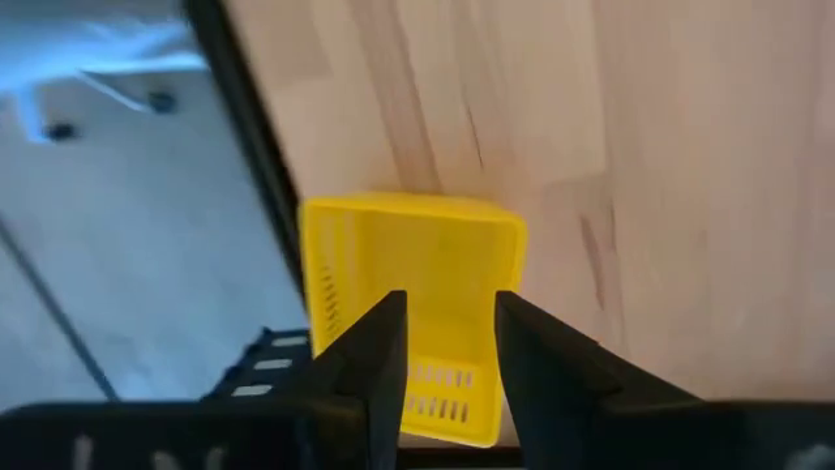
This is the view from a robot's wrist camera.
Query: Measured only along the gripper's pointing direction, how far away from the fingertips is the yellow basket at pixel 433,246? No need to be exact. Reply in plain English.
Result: Measured along the approach axis, the fingertips are short of the yellow basket at pixel 433,246 by 6 inches.
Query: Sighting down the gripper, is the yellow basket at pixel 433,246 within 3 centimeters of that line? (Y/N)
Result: N
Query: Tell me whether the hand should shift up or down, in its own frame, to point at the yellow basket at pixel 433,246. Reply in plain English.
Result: In the end effector's frame, the vertical direction toward the yellow basket at pixel 433,246 is down.
